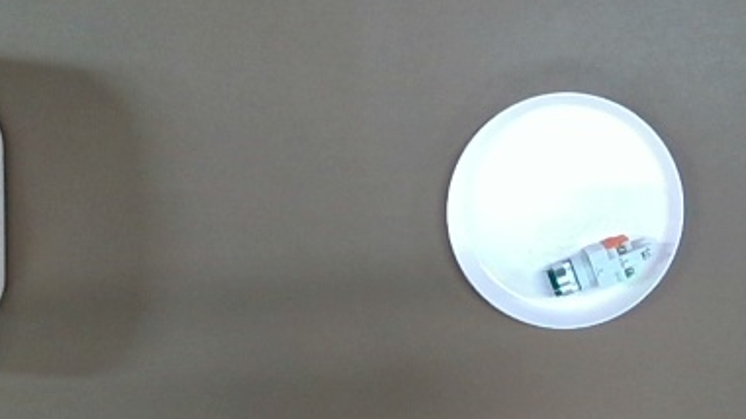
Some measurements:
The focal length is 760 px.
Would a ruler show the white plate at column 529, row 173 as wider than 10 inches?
nope

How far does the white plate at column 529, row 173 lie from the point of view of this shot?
60.0 centimetres

